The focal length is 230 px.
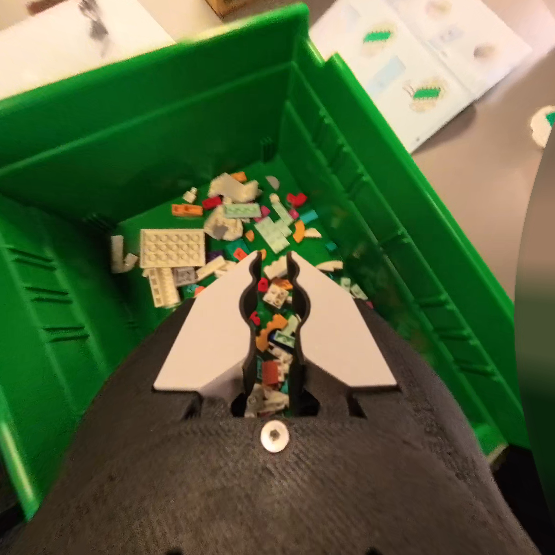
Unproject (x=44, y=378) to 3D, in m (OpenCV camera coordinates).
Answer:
(-0.104, 0.045, 0.104)

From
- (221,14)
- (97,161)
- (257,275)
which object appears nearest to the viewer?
(257,275)

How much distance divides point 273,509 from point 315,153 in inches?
7.67

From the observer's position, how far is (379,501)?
0.136ft

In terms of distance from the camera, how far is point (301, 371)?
0.250 ft

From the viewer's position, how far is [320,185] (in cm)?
19.1

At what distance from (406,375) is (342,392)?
2.0 centimetres

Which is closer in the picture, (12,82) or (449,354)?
(449,354)

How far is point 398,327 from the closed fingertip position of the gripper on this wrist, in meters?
0.119

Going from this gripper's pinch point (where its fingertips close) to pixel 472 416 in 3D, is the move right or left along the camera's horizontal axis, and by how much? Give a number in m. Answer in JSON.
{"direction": "right", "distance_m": 0.135}

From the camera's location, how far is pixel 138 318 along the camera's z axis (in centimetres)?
18.8

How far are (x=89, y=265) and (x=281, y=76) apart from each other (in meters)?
0.191

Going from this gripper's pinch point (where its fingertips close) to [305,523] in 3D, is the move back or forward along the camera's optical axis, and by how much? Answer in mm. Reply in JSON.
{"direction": "back", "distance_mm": 113}

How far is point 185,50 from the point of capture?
0.123 m

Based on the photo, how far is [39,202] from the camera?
149 mm

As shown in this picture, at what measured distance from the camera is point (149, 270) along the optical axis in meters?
0.186

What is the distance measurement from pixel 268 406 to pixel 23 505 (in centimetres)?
13.1

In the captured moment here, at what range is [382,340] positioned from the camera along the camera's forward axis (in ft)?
0.253

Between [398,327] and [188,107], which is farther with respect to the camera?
[398,327]

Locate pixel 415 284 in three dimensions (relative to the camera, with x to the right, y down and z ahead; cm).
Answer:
(9.2, 0.4, 15.5)

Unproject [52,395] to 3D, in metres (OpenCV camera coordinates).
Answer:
(-0.100, 0.053, 0.104)

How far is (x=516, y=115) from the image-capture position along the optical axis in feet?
0.882

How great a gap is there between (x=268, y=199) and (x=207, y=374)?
0.600ft

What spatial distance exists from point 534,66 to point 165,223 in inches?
18.48

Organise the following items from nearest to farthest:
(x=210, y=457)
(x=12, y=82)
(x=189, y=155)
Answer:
(x=210, y=457), (x=189, y=155), (x=12, y=82)

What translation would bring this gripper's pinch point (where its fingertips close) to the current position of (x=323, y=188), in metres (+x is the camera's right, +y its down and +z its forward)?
(0.037, -0.057, 0.038)
